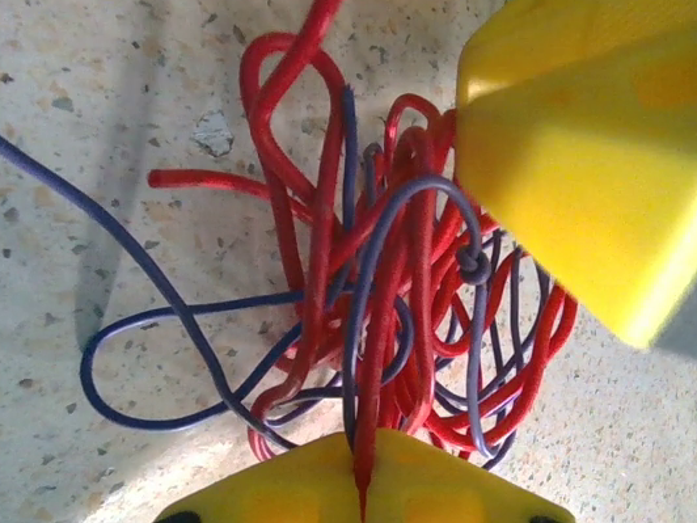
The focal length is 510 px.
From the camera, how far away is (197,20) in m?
0.09

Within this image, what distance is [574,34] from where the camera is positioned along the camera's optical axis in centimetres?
7.7

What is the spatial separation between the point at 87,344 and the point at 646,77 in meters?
0.09

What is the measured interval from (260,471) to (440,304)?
2.05 inches

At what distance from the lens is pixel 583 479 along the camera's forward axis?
20.6cm

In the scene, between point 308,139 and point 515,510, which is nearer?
point 515,510

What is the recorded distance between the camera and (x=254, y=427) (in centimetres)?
10.3

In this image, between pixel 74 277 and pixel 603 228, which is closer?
pixel 603 228

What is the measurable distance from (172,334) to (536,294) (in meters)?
0.12

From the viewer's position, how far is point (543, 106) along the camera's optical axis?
0.07 metres

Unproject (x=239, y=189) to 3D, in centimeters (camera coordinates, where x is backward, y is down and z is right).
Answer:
(-10.1, -1.4, -2.1)

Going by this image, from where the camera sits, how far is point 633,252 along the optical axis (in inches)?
2.41

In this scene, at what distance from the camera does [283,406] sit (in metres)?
0.11

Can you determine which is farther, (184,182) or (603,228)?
(184,182)

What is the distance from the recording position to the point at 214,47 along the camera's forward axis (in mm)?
97

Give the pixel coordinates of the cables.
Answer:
[395, 287]

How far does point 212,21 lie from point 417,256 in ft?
0.20

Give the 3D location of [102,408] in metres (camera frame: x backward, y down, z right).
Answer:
(-0.090, 0.026, -0.044)
